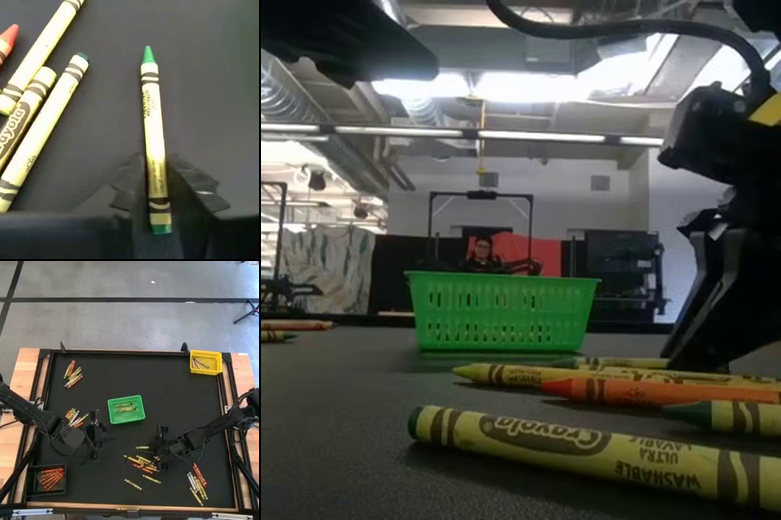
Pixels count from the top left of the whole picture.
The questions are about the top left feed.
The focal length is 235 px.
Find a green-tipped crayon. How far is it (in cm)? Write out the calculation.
Position in the image: (151, 108)
Opposite edges: (146, 46), (161, 234)
Apparent size = √((161 - 146)² + (234 - 46)²) = 189 px
Physical size ≈ 9.4 cm
Depth = focal length × physical size / apparent size = 235 × 9.4 / 189 = 11.7 cm
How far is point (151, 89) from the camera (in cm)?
11.8
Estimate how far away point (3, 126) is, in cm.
9.9
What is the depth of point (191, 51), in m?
0.135
